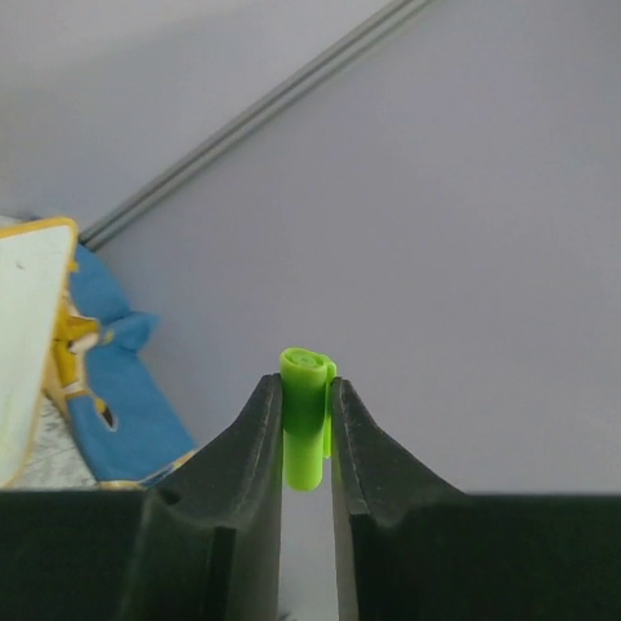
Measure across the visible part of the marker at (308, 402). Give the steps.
Physical size ≈ 3.8 cm
Edge pixels: (307, 350), (312, 490)
Apparent size = √((312 - 307)² + (490 - 350)²) = 140 px
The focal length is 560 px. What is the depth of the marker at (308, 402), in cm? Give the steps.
Distance = focal length · physical size / apparent size = 560 · 3.8 / 140 = 15.2 cm
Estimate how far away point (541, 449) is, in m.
0.794
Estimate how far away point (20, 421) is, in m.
0.517
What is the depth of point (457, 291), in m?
0.835
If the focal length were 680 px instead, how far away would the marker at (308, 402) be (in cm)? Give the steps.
Distance = focal length · physical size / apparent size = 680 · 3.8 / 140 = 18.5 cm
